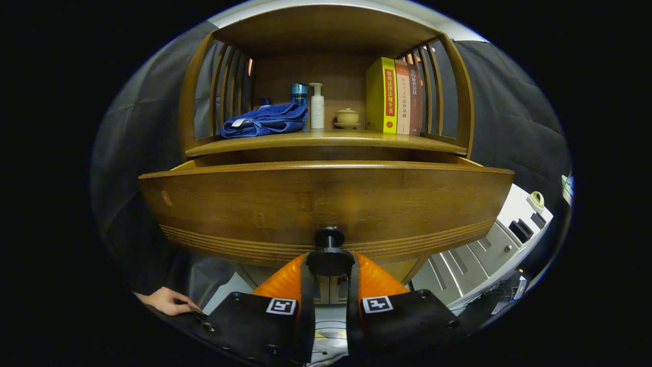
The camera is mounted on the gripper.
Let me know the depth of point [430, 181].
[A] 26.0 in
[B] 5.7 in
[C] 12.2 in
B
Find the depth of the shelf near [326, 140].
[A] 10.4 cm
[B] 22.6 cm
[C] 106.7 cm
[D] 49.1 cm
B
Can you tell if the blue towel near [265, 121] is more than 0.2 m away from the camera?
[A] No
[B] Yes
B
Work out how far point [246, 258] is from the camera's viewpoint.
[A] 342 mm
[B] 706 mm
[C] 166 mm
C
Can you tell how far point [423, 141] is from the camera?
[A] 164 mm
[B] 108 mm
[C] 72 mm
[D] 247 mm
D
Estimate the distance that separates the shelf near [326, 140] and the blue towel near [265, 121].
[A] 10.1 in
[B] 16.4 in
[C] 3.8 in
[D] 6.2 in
D
